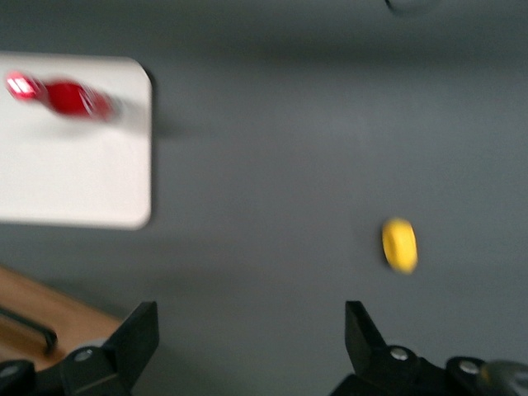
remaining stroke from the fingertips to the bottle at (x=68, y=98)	27 cm
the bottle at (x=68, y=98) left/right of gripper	left
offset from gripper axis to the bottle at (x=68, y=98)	left: 25 cm; up: 15 cm
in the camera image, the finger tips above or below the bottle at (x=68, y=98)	below
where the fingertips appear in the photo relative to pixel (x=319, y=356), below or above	above
